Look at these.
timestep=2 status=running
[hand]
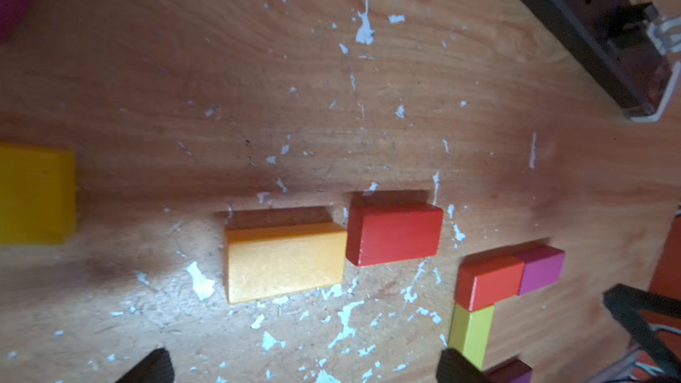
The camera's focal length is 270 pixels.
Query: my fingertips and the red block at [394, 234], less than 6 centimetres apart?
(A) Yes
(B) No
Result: B
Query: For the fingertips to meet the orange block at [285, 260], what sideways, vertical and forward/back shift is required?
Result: Left: 0.8 centimetres, up: 1.0 centimetres, forward: 4.1 centimetres.
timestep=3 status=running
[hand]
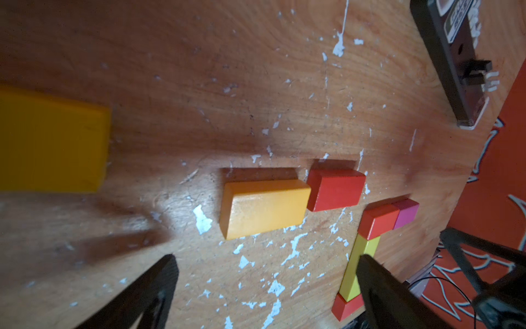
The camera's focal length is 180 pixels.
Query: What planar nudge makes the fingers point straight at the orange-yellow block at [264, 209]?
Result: Left: 0.1 centimetres, up: 1.1 centimetres.
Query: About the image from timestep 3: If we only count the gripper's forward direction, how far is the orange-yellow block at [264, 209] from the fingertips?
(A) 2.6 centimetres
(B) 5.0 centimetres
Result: A
